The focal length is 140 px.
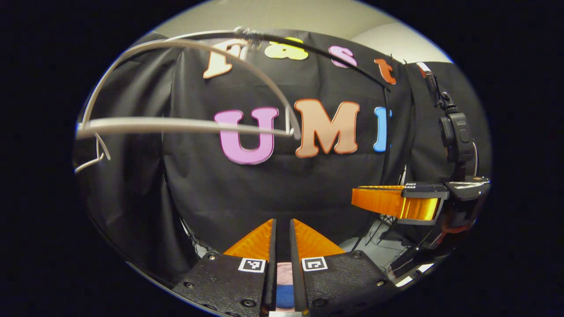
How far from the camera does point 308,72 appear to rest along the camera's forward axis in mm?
553

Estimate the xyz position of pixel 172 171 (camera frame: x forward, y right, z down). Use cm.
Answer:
(60.5, -61.1, 8.0)

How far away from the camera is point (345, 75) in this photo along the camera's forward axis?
1.863 ft

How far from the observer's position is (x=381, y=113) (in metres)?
0.614

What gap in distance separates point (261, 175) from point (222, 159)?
0.207 metres

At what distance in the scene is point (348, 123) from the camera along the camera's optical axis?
2.005 ft

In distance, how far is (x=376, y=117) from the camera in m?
0.618

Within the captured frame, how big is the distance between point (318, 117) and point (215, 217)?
779 mm

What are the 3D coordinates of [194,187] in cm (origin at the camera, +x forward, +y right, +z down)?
(62.3, -45.7, 17.2)

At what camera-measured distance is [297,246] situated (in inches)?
3.78

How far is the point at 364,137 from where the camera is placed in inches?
25.20

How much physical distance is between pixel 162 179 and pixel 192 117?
0.432m

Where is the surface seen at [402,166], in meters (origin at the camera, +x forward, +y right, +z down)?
(0.615, 0.717, 0.053)

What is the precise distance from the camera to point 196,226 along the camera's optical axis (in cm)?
65.6

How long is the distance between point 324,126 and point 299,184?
334 mm

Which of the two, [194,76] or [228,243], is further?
[228,243]

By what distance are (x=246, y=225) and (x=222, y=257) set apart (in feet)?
2.279

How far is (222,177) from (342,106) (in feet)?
2.278

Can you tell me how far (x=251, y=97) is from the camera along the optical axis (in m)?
0.574
